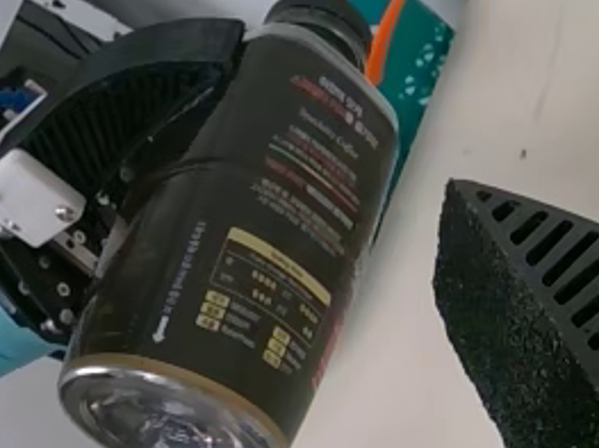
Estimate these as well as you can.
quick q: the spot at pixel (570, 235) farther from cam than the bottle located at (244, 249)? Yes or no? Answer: no
